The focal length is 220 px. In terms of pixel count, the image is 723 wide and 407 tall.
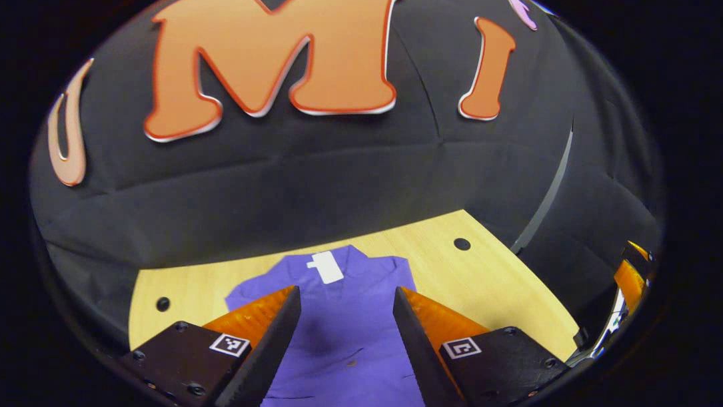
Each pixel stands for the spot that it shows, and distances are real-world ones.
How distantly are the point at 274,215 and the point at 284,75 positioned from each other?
30.3 centimetres

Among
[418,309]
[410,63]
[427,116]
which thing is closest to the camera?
[418,309]

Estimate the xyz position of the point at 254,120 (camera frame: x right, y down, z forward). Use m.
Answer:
(-0.154, -0.140, 0.262)

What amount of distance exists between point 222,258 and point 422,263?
52.5cm

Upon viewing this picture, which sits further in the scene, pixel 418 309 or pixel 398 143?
pixel 398 143

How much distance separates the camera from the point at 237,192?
34.2 centimetres

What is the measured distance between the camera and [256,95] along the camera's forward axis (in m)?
0.230

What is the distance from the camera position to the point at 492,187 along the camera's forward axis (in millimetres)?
622

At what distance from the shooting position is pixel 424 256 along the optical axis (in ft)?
1.753

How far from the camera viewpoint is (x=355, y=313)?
38.5 centimetres

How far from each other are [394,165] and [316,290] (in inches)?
13.70

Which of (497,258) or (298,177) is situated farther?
(497,258)

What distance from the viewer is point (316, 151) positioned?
340mm

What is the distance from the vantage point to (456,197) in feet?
1.931

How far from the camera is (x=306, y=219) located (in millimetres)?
455

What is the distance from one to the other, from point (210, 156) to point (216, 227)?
19.6cm

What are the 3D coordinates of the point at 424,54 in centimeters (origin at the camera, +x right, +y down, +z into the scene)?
(11.0, -27.6, 25.6)

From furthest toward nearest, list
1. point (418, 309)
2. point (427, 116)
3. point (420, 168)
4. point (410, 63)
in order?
point (420, 168), point (427, 116), point (410, 63), point (418, 309)

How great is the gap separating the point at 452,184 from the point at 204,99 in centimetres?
57.1

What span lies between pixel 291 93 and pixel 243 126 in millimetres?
91

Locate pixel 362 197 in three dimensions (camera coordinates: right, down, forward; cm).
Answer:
(0.3, -1.6, 45.7)

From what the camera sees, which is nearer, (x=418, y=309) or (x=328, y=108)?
(x=418, y=309)

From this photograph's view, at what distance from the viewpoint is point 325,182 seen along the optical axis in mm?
395
